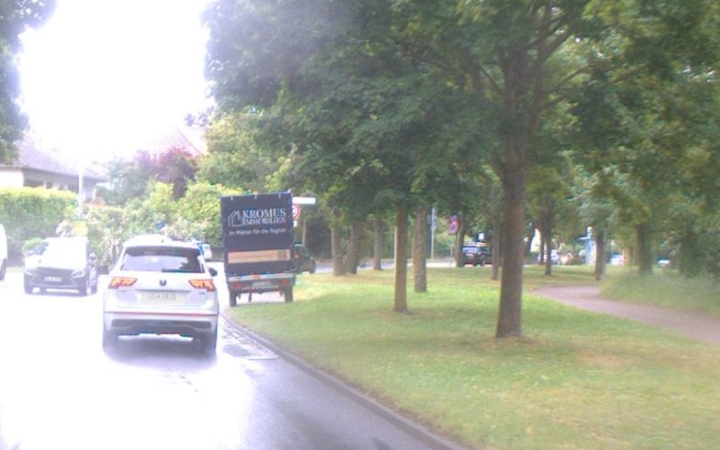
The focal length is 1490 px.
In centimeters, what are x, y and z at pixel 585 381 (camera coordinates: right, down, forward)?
(241, 160, 1607)

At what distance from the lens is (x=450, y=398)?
14.1 meters

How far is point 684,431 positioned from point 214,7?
11939mm

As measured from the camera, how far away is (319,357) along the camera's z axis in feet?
66.8

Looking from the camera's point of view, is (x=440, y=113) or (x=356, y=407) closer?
(x=356, y=407)

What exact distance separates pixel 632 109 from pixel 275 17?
22.7 feet

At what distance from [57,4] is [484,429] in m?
22.3

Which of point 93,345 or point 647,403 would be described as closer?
point 647,403

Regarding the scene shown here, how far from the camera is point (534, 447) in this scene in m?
10.8

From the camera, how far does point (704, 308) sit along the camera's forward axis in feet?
129

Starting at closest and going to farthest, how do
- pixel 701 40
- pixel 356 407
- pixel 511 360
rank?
pixel 356 407 → pixel 511 360 → pixel 701 40

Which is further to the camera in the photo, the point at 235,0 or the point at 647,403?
the point at 235,0

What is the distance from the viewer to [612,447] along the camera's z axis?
35.6 feet

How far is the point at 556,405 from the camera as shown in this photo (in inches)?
539

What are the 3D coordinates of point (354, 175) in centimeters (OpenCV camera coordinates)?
(-13, -97, 3052)

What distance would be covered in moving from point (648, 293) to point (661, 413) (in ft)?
112

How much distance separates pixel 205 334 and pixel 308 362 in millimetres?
2646

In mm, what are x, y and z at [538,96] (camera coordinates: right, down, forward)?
(2416, -1667, 20416)

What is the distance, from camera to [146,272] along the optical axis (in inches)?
872

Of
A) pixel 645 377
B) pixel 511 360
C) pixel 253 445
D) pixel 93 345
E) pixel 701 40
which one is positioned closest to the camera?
pixel 253 445

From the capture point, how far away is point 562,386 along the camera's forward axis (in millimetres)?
15530

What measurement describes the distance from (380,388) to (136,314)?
23.7 ft

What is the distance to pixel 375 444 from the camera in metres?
12.3
